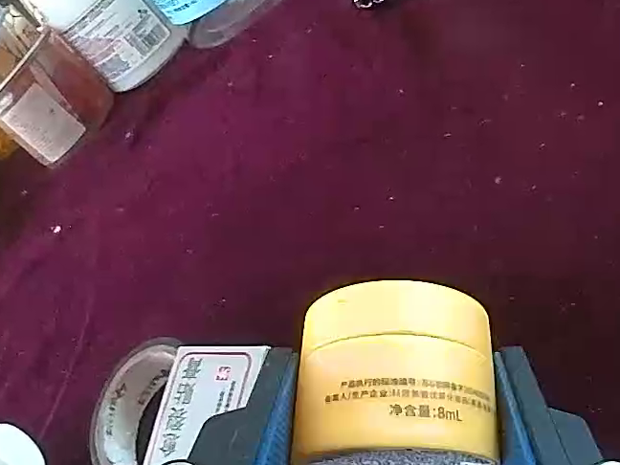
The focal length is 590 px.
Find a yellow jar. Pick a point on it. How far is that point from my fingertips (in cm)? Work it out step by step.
Where the fingertips would meet: pixel (391, 380), depth ≈ 12.9 cm
Yellow jar: pixel (396, 385), depth ≈ 9.9 cm
Ahead = object depth - fingertip depth = 9.9 - 12.9 = -3.0 cm
Right of the fingertips ≈ 0.1 cm
Down from the fingertips ≈ -0.8 cm
Total distance = sqrt(ahead^2 + right^2 + down^2) = sqrt((-3.0)^2 + 0.1^2 + (-0.8)^2) = 3.1 cm
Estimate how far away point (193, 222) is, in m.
0.26
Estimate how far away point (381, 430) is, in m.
0.10
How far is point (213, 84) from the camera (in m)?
0.34
